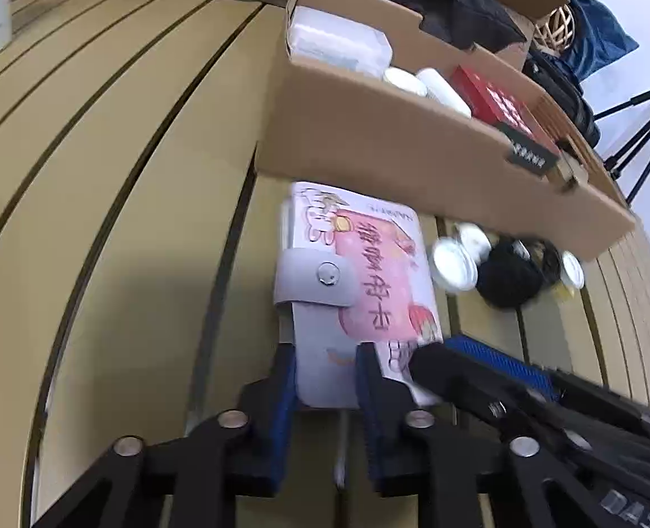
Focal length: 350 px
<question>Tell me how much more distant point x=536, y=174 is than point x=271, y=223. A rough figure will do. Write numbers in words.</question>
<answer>one hundred thirty-six millimetres</answer>
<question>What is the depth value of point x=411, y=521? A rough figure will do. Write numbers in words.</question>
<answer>one hundred twelve millimetres</answer>
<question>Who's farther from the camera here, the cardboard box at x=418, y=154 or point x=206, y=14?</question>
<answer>point x=206, y=14</answer>
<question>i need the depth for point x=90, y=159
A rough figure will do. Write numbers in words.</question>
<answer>one hundred forty-three millimetres</answer>
